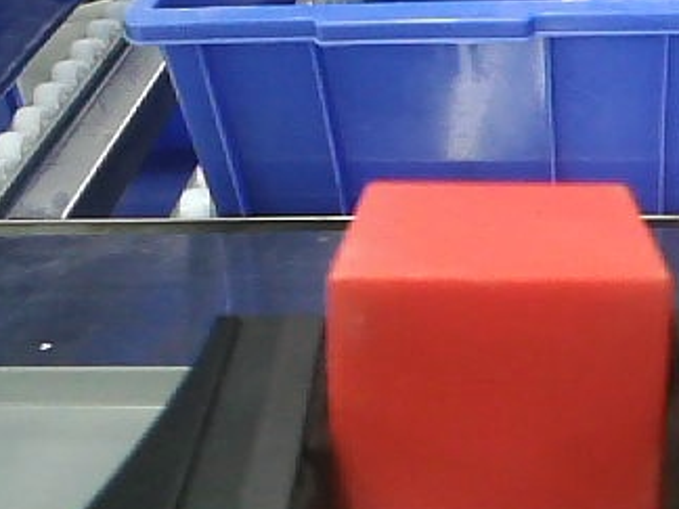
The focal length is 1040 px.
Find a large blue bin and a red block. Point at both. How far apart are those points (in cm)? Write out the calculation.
Large blue bin: at (548, 17), depth ≈ 55.7 cm
Red block: at (501, 311), depth ≈ 9.5 cm
Difference in the image plane ≈ 7.1 cm
Depth difference = 55.7 − 9.5 = 46.2 cm
Straight-line distance = √(difference in the image plane² + depth difference²) = √(7.1² + 46.2²) = 46.7 cm
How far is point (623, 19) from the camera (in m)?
0.56
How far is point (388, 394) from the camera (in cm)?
9.8
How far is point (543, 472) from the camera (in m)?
0.10
